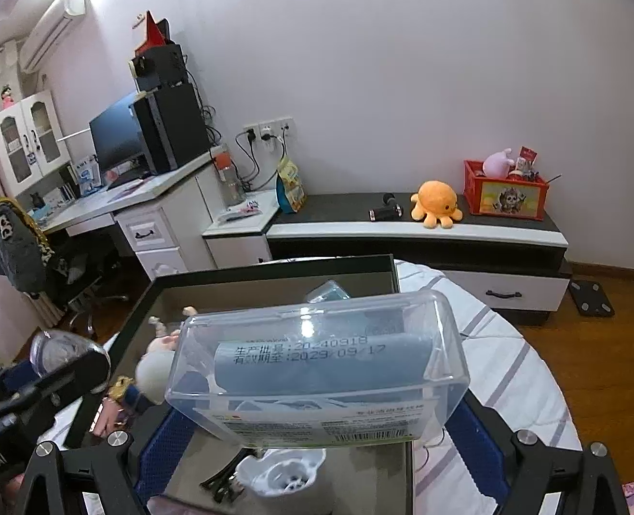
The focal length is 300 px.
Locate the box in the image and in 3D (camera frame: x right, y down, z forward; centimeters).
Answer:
(277, 266), at (-4.0, 0.9, 30.0)

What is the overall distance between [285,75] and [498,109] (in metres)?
0.900

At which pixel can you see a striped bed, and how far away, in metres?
(508, 365), 0.207 metres

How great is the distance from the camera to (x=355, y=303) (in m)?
0.085

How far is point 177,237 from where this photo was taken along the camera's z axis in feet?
3.565

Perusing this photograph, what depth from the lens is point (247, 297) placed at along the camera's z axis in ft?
1.052

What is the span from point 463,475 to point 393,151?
1.239 meters

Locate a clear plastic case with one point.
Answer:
(320, 365)

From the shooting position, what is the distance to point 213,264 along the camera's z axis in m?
1.308

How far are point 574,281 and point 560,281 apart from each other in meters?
0.472

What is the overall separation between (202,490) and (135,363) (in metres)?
0.163

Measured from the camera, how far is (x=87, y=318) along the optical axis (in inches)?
62.84

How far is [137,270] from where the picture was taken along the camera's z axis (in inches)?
78.65

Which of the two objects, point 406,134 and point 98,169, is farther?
point 98,169

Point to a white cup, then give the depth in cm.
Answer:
(287, 481), 13.5 cm

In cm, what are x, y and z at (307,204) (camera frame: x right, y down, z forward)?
(-4.3, -23.5, 131.5)

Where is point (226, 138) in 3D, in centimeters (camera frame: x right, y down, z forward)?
(-43.8, -59.9, 134.0)

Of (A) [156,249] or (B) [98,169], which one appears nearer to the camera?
(A) [156,249]

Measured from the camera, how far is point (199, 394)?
7.7 centimetres

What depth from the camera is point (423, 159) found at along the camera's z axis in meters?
1.181
